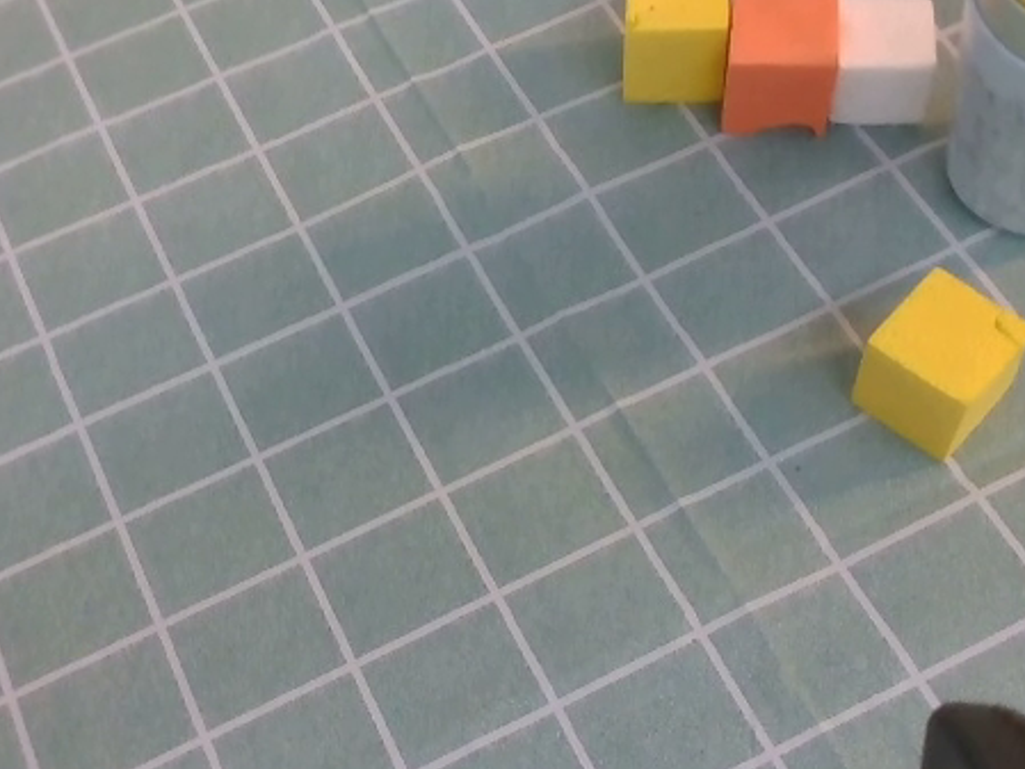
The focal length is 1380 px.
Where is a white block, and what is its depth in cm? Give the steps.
Location: (886, 33)
Opposite edges: (842, 57), (935, 63)
Apparent size = √((935 - 842)² + (63 - 57)²) = 93 px
Actual size ≈ 3.1 cm
Distance from the camera = focal length · actual size / apparent size = 1380 · 3.1 / 93 = 46.0 cm
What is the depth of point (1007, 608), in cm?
40.9
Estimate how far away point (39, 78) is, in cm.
55.0
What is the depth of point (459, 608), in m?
0.422
